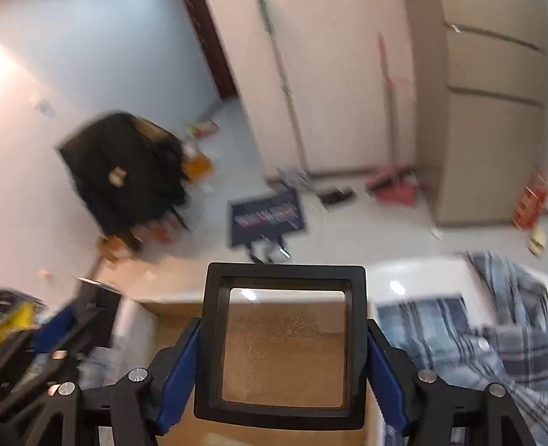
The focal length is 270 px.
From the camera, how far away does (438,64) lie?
75.1cm

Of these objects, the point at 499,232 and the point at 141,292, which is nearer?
the point at 499,232

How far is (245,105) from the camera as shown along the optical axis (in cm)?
139.2

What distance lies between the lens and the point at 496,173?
88.0cm

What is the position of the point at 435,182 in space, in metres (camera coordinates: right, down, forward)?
(0.777, -0.218, 1.110)

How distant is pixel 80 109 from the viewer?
151.4 cm

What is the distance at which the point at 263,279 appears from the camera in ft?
0.369

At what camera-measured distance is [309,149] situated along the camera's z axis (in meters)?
1.515

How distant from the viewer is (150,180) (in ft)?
3.964

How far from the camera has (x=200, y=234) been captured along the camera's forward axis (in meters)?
1.596

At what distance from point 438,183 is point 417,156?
34.5 cm

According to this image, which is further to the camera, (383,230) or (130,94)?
(130,94)

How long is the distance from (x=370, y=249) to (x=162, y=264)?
1175 mm

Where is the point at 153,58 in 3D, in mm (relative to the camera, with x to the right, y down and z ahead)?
(-1346, -1905, 2356)

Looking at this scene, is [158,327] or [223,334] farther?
[158,327]

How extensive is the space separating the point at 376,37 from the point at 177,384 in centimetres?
144.5

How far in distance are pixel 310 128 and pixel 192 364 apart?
1.472 meters

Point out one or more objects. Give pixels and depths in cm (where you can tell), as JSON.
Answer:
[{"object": "blue plaid cloth", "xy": [518, 354]}, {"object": "clear window", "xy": [211, 345]}, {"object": "white round table", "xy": [418, 276], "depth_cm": 24.8}]
